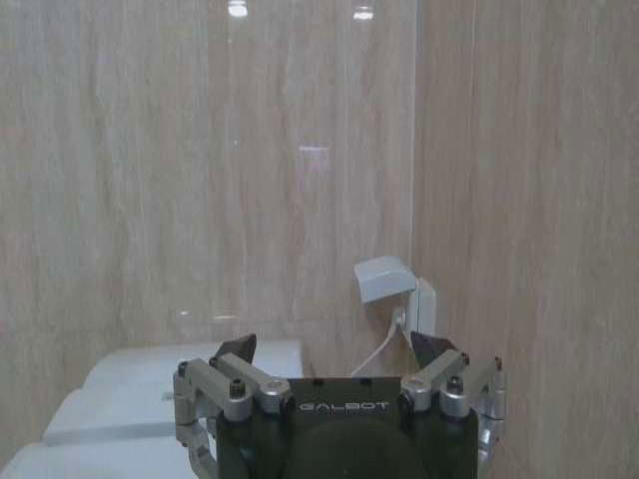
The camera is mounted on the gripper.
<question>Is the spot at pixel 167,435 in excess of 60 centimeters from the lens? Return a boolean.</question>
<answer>False</answer>
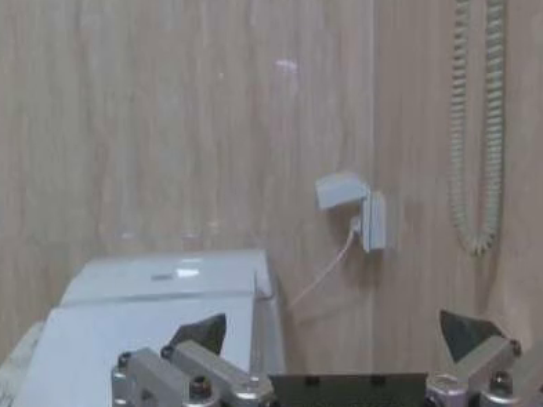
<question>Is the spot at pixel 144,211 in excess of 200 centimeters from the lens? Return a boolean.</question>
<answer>False</answer>
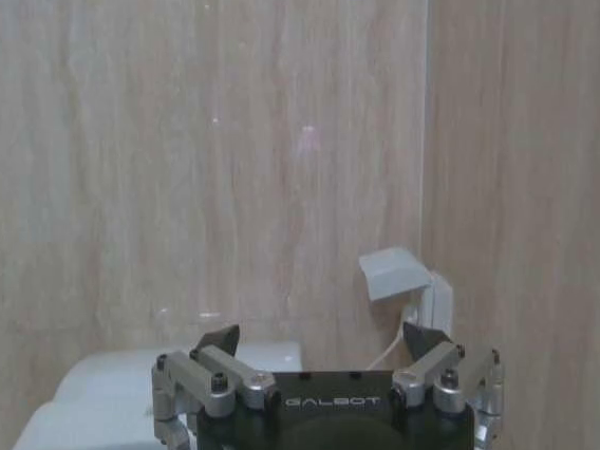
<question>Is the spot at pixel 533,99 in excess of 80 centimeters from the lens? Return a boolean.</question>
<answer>False</answer>
